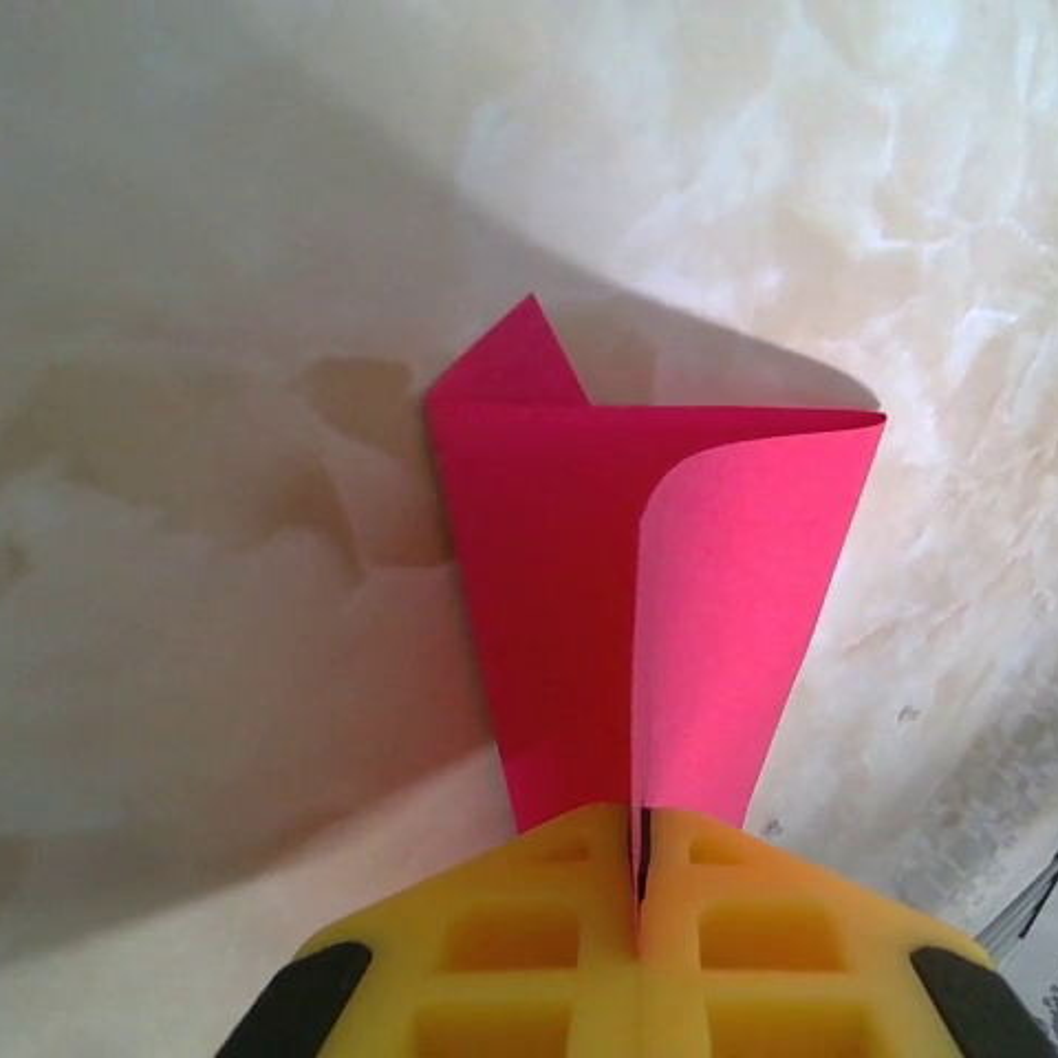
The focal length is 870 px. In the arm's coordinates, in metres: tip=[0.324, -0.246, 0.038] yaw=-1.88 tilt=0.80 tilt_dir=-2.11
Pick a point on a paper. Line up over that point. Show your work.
Paper: pixel (684, 589)
Where the gripper would land: (559, 781)
Gap right in the image ≈ 0.024 m
Gap up in the image ≈ 0.013 m
Image right, in the arm's axes = (cos(yaw), sin(yaw)) = (cos(-1.88), sin(-1.88)) = (-0.304, -0.953)
Image up, in the arm's axes = (-sin(yaw), cos(yaw)) = (0.953, -0.304)
Move = gap right × image right + gap up × image up = 0.024 × (-0.304, -0.953) + 0.013 × (0.953, -0.304) = (0.005, -0.027) m
New position = tip + move = (0.324, -0.246) + (0.005, -0.027) = (0.329, -0.273) m
Distance to move = √(0.005² + (-0.027)²) = 0.027 m
Already lined up (within 0.02 m)? 0.027 ≥ 0.02, so no
